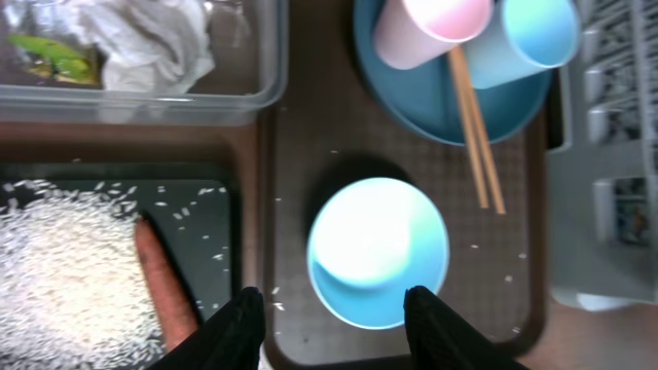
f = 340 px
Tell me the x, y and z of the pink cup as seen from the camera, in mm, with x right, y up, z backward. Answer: [67, 116, -241]
